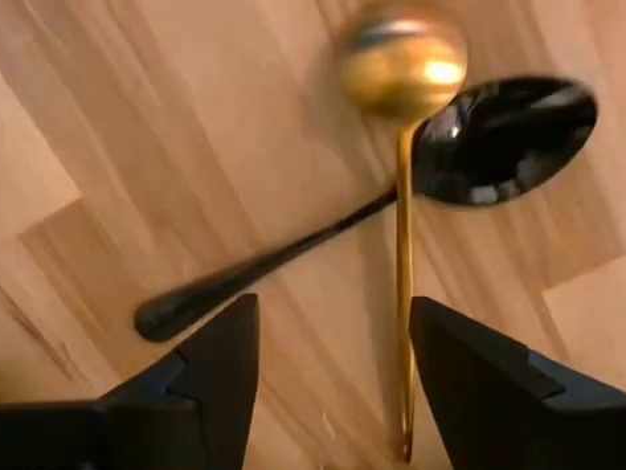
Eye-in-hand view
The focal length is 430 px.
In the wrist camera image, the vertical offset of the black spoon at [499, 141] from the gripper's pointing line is 1.4 inches up.
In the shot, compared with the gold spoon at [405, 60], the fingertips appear lower.
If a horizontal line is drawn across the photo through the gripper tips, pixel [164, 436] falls below it.
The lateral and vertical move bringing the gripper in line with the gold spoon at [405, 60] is 0.8 inches to the right and 2.4 inches up.
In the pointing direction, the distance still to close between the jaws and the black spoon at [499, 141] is 1.8 inches.
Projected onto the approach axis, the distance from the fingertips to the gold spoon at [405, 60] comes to 1.7 inches.
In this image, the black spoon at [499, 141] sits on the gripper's right.
